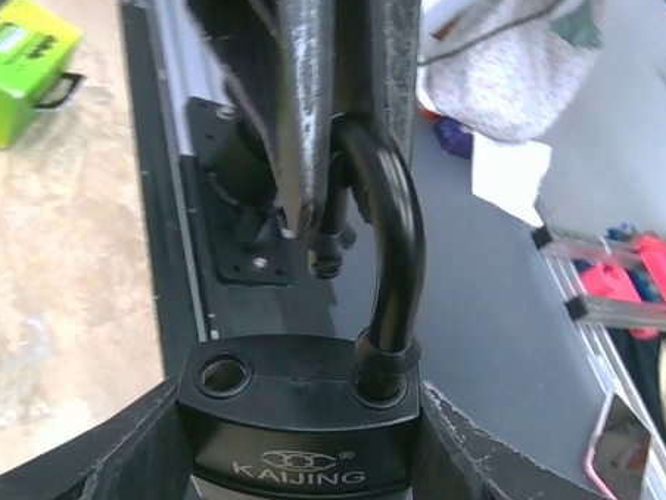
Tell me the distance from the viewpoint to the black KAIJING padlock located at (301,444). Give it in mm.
118
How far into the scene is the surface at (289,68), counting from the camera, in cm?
10.3
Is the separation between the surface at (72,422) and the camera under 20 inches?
yes
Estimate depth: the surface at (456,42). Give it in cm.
76.9
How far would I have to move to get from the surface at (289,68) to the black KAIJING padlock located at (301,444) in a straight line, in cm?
7.4
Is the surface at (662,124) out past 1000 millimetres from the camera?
yes
